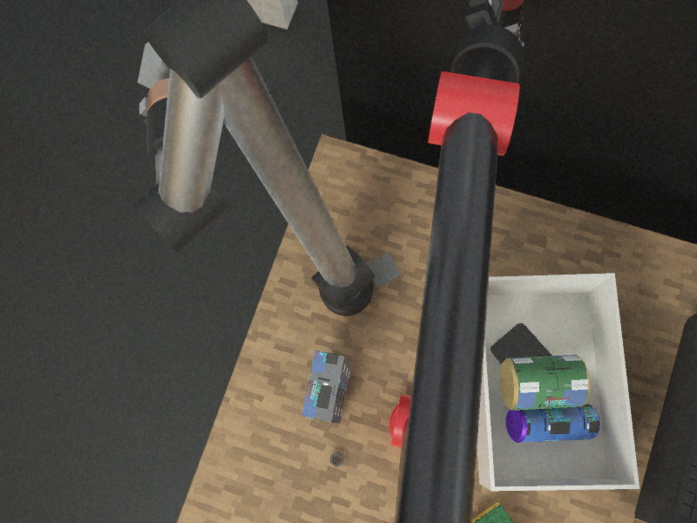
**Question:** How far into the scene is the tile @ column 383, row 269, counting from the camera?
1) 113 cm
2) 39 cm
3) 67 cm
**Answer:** 1

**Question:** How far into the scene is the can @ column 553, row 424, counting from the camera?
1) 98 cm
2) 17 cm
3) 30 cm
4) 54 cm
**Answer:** 1

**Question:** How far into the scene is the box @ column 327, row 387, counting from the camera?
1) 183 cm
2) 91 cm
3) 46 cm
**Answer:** 2

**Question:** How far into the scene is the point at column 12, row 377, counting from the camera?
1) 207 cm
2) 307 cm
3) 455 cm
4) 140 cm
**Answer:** 1

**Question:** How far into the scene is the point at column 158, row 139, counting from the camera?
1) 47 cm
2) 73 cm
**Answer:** 2

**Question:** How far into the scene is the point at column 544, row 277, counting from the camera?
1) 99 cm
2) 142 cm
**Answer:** 1

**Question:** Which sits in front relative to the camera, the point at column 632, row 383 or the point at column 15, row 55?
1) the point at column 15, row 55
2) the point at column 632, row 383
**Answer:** 2

